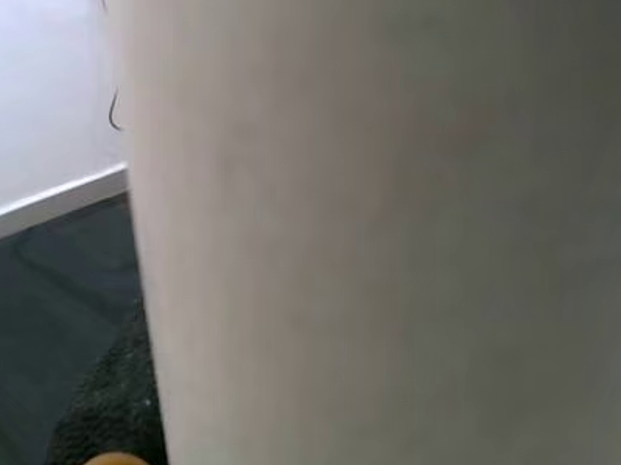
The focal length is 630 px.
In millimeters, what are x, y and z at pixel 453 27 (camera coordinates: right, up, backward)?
(10, 15, -45)

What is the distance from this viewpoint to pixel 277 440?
6.2 cm

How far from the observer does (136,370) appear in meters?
0.072

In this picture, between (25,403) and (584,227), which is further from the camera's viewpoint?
(25,403)

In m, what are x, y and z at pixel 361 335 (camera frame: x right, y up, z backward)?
(0.004, -0.009, -0.054)

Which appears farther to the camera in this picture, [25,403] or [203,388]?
[25,403]

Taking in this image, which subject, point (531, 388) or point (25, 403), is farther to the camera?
point (25, 403)

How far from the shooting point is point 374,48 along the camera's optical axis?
0.151 ft

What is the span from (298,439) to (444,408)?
0.047 ft

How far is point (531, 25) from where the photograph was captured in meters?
0.045

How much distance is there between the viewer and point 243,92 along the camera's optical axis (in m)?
0.049

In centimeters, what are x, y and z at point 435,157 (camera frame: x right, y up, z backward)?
(0.9, 0.6, -4.8)

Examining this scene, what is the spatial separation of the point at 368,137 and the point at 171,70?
17 millimetres

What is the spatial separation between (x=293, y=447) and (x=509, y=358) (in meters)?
0.022

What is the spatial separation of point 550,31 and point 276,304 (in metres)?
0.031

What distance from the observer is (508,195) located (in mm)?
48

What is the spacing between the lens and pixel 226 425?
6.3cm

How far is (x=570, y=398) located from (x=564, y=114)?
26 mm

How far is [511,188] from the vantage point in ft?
0.158

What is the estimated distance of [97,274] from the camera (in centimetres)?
35.6
